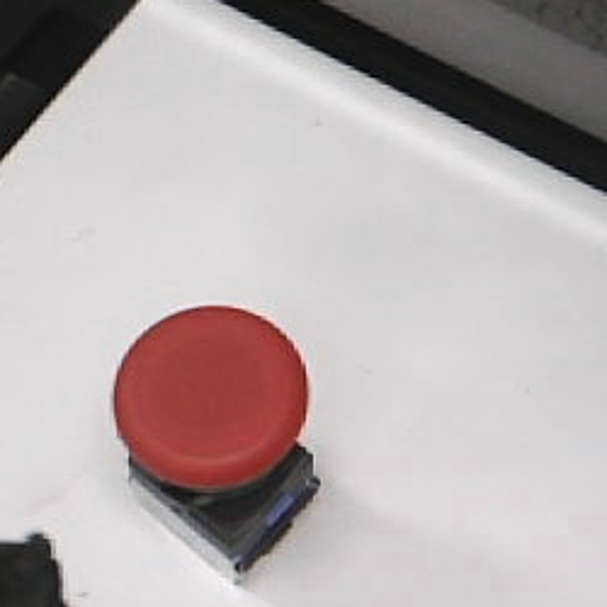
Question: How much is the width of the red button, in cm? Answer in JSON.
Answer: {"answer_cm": 3.7}

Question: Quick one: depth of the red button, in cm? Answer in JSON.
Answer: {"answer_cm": 23.4}

